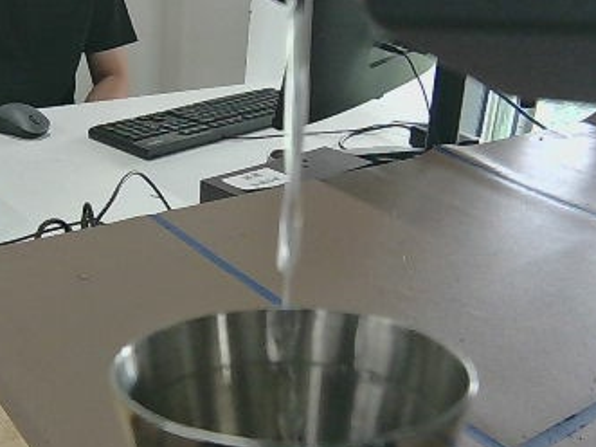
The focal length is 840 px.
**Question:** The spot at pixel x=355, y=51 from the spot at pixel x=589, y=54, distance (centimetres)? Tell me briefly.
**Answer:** roughly 92.0cm

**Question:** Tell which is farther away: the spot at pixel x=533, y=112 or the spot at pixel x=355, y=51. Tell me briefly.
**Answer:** The spot at pixel x=533, y=112, I'd say.

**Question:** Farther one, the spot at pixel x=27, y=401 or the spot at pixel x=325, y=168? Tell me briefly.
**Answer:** The spot at pixel x=325, y=168 lies farther out.

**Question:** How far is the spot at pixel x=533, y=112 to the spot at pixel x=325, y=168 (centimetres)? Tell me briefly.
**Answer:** Estimated: 42.4cm.

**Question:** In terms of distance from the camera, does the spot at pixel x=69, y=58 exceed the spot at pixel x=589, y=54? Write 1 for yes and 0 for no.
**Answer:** 1

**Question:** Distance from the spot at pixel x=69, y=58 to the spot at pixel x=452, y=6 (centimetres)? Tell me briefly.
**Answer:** Around 172.6cm.

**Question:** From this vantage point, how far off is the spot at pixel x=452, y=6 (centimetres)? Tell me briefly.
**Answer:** 11.7cm, roughly.

